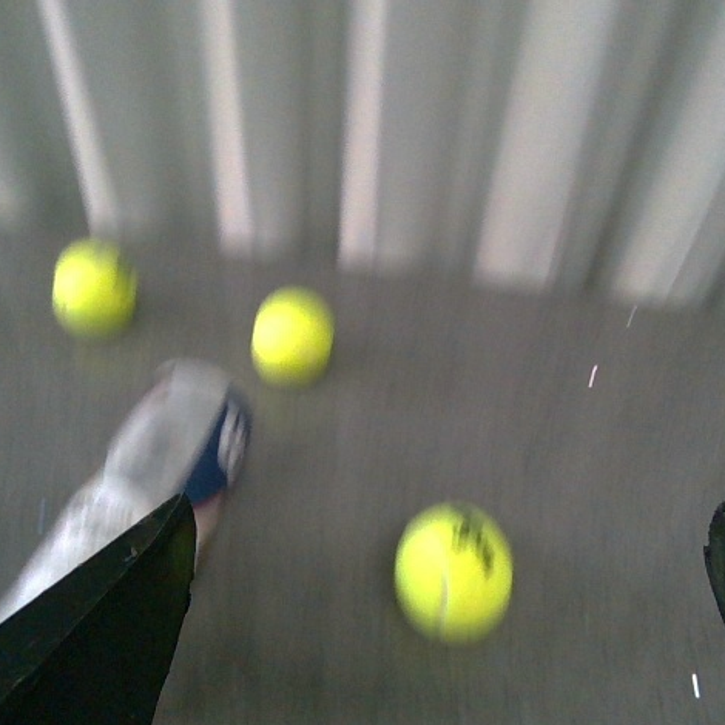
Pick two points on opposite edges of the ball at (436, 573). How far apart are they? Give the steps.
True span ≈ 6.6 cm
Endpoints: (395, 573), (511, 573)
Span in the image = 511 − 395 = 116 px
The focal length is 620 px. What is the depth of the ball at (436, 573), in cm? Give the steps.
Distance = focal length × true span ÷ span in the image = 620 × 6.6 ÷ 116 = 35.3 cm
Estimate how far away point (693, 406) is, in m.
0.548
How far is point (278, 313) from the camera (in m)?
0.508
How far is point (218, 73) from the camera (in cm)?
60.5
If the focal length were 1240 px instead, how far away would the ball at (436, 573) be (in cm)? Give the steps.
Distance = focal length × true span ÷ span in the image = 1240 × 6.6 ÷ 116 = 70.6 cm
